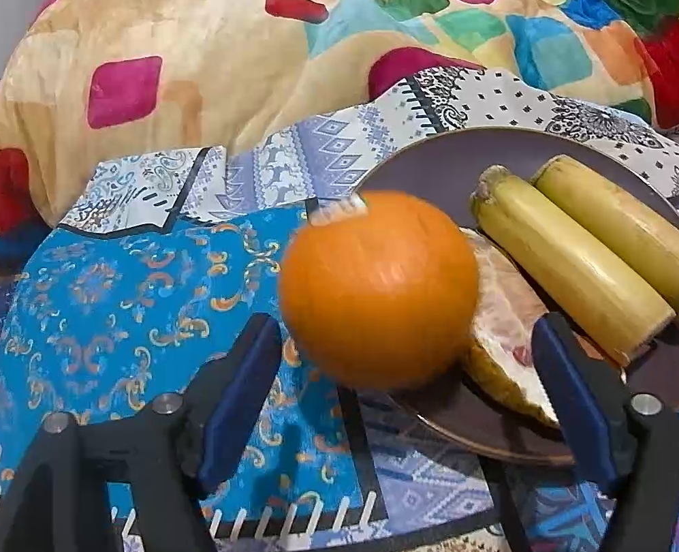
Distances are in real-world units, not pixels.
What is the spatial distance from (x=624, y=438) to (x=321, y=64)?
0.37 meters

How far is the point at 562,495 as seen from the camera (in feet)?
0.44

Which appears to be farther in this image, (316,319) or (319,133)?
(319,133)

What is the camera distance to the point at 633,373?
0.15 meters

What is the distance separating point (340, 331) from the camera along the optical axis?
11.4cm

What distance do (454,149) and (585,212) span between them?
0.290 ft

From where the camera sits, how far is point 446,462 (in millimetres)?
149

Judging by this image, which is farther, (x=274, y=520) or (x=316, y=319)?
(x=274, y=520)

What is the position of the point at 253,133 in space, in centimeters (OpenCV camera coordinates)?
(-8.2, -12.7, 36.5)

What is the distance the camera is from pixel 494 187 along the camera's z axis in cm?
18.4

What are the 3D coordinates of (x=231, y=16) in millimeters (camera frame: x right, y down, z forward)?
(-138, -291, 409)

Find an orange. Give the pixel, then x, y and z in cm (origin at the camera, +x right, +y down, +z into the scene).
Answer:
(378,289), at (1.0, 0.4, 11.2)

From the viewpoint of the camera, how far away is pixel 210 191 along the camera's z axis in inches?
13.20

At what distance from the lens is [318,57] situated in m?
0.36

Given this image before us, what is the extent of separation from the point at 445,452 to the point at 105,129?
0.42 metres

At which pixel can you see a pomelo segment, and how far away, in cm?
[502,351], 14.1 cm

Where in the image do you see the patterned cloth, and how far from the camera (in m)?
(135, 303), 0.199 m

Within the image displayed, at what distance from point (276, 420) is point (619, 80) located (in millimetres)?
529

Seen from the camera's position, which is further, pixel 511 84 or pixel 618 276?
pixel 511 84

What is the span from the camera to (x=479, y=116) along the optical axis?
31.7cm
